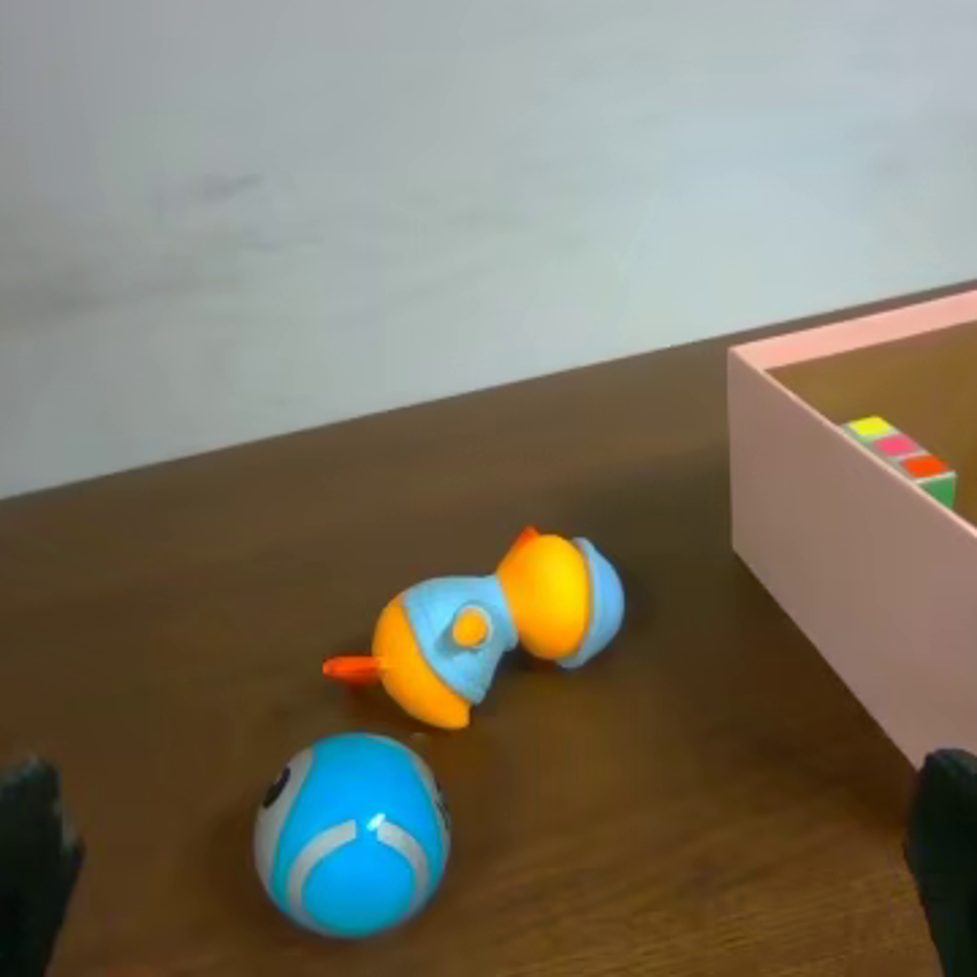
Trading the positions of the orange-and-blue duck toy at [541, 609] and the blue ball toy at [354, 815], which of them, the blue ball toy at [354, 815] or the orange-and-blue duck toy at [541, 609], moves to the right?
The blue ball toy
If I put my fingers on the right side of the blue ball toy at [354, 815], from the camera's view, are they between the blue ball toy at [354, 815] and the orange-and-blue duck toy at [541, 609]?
Yes
